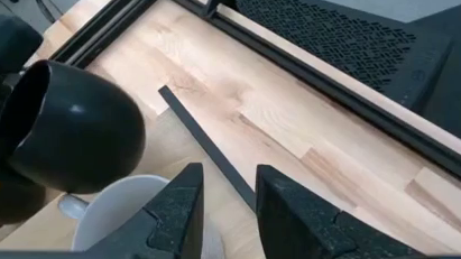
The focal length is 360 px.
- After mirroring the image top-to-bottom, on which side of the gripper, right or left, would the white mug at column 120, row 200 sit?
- left
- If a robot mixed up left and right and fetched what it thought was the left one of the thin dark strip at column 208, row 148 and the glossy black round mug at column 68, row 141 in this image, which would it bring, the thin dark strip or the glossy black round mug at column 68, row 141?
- the thin dark strip
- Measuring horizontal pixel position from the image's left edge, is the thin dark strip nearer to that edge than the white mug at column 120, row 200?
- no
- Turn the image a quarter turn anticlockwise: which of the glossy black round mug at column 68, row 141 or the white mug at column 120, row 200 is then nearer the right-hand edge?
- the white mug
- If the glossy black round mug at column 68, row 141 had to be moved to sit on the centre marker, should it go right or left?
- right
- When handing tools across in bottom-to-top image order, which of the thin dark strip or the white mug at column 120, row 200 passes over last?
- the thin dark strip
